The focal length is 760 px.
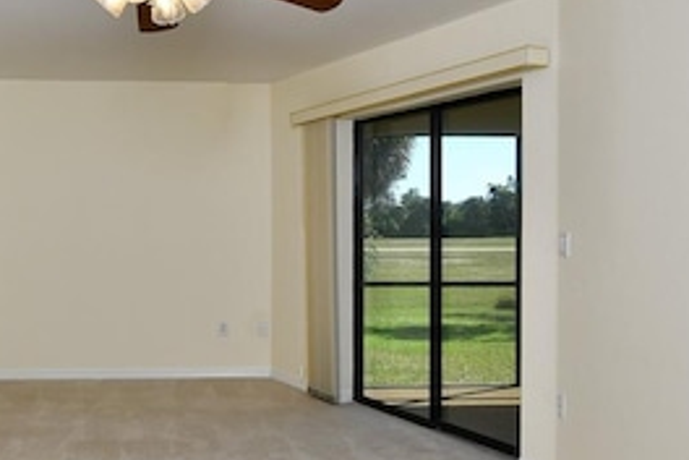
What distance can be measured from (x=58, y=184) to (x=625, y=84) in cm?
466

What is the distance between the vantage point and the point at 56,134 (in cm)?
627

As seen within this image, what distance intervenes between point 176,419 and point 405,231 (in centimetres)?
204

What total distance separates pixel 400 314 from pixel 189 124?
8.23 feet

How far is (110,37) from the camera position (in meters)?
4.72

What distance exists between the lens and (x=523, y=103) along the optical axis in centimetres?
423

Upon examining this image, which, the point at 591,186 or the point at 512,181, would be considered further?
the point at 512,181

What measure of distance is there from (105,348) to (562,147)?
4.17m

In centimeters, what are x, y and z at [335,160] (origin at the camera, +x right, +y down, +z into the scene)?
(-10, -51, 571)

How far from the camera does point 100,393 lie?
228 inches

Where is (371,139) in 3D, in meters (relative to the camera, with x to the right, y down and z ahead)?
(0.17, -0.66, 5.70)

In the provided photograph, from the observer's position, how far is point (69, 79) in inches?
243

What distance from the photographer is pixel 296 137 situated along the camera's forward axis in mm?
6205

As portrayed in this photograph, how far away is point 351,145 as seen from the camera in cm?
577

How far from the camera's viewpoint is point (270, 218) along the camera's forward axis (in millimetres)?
6549

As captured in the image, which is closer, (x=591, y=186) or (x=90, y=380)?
(x=591, y=186)

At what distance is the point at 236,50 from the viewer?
5.18 meters

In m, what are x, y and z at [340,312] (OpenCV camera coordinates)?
(-0.06, 0.62, 5.69)

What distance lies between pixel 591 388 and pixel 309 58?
3.07m

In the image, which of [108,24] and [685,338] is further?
[108,24]

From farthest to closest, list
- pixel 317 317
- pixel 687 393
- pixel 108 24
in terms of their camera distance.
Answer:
pixel 317 317
pixel 108 24
pixel 687 393

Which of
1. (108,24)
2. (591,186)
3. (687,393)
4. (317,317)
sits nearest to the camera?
(687,393)

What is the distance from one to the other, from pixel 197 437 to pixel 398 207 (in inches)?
81.9
